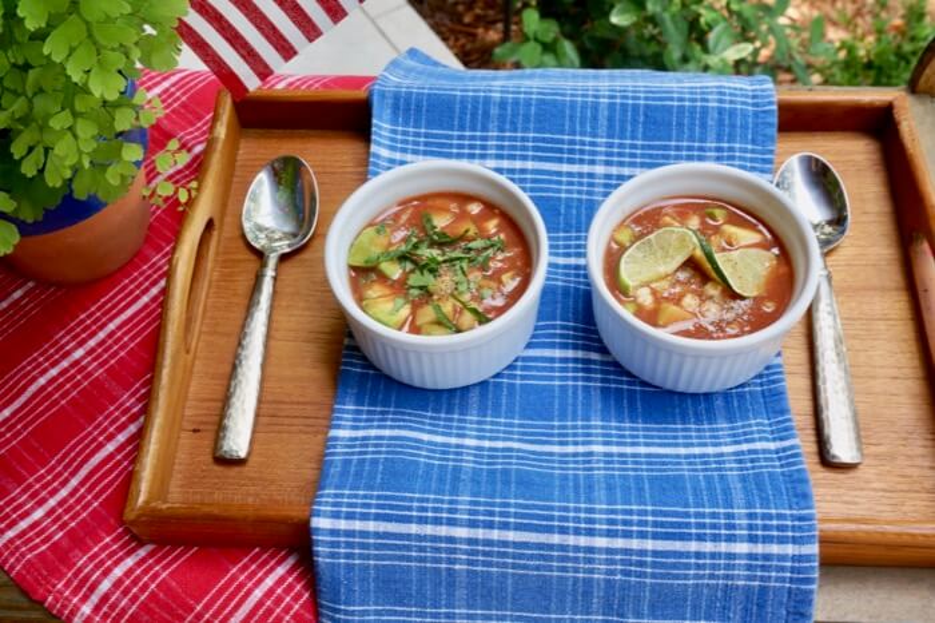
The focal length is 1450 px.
The length of the chopped green herb garnish located at (440, 266) is about six centimetres.
